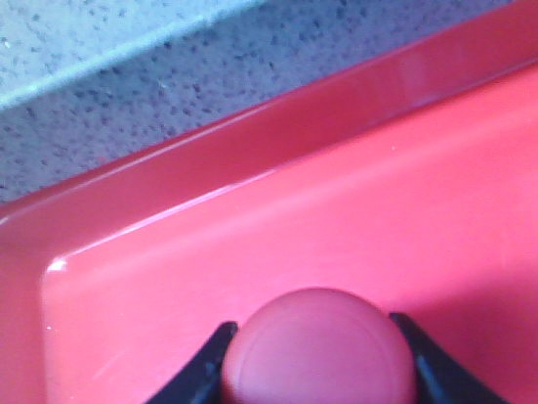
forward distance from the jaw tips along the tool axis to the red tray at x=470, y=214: 0.081 meters
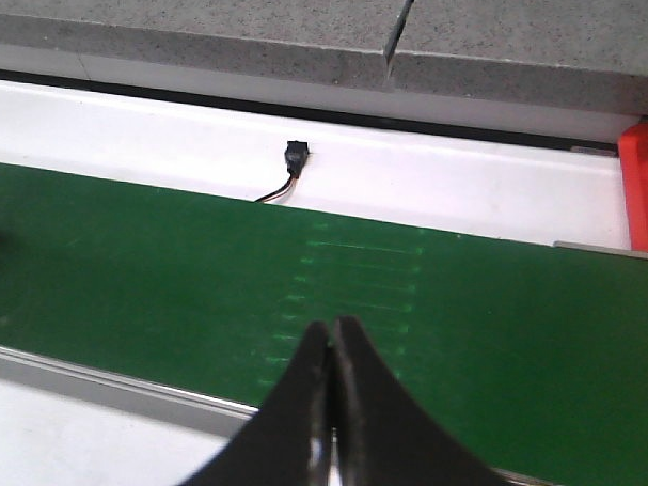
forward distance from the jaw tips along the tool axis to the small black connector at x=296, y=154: 0.392 meters
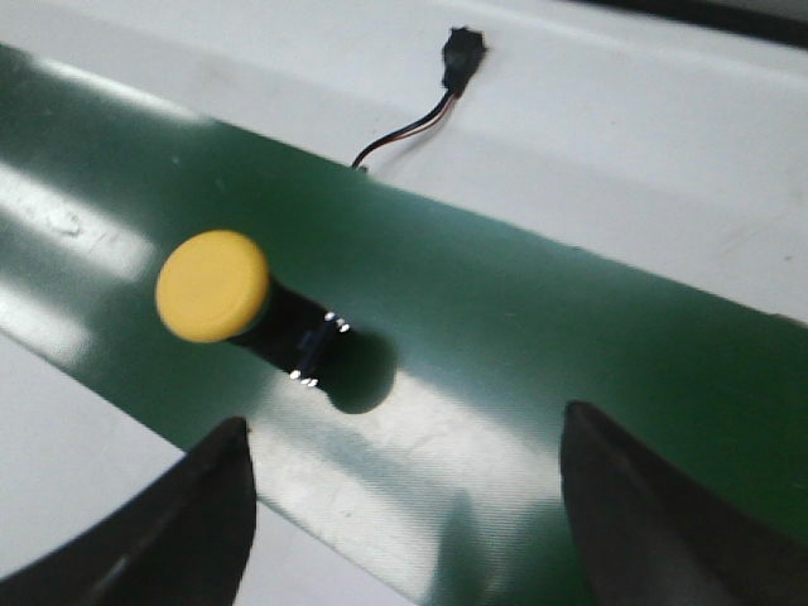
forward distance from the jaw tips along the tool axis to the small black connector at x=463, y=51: 0.287 meters
